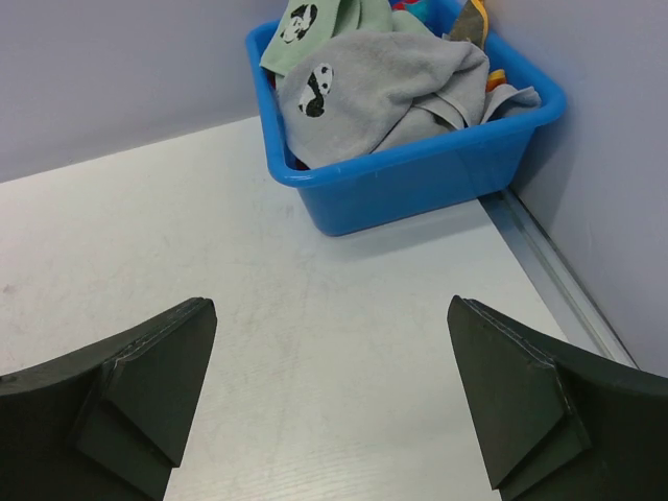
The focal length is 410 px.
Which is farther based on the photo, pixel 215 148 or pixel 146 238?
pixel 215 148

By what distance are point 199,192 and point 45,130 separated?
0.348m

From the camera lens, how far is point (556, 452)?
3.01 inches

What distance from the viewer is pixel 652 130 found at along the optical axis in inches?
13.17

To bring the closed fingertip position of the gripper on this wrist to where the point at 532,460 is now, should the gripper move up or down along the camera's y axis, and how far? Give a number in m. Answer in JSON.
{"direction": "down", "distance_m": 0.026}

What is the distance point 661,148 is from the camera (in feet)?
1.085

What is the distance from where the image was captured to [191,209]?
56.7cm

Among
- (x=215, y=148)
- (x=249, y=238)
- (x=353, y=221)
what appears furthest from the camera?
(x=215, y=148)

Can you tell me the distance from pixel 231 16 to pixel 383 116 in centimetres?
37.0

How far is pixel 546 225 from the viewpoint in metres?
0.504

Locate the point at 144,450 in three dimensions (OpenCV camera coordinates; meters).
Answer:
(-0.043, 0.046, 0.093)

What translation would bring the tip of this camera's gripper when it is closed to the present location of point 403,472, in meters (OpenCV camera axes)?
(0.061, 0.162, 0.181)

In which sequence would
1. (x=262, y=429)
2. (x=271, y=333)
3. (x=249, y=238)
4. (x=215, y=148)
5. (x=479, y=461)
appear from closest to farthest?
(x=479, y=461) < (x=262, y=429) < (x=271, y=333) < (x=249, y=238) < (x=215, y=148)

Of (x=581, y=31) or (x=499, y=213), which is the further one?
(x=499, y=213)

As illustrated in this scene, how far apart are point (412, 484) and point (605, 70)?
1.299 feet

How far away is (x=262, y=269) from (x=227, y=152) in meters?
0.249

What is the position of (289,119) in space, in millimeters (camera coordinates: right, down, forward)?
(-48, -149, 472)

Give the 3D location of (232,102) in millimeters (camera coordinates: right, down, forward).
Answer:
(-178, -261, 732)

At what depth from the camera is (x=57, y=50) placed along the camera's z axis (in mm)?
613

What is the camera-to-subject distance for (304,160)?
1.479 ft

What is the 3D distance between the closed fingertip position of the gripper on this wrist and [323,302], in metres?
0.296

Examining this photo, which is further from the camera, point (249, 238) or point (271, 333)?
point (249, 238)

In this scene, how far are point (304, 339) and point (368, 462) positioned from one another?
0.428 feet

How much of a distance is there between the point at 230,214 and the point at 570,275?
41.7 centimetres

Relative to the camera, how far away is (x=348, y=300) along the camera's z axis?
0.440 metres

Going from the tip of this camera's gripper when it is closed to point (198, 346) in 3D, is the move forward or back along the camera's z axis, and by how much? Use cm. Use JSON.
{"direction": "back", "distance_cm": 1.9}

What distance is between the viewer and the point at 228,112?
74.4 cm
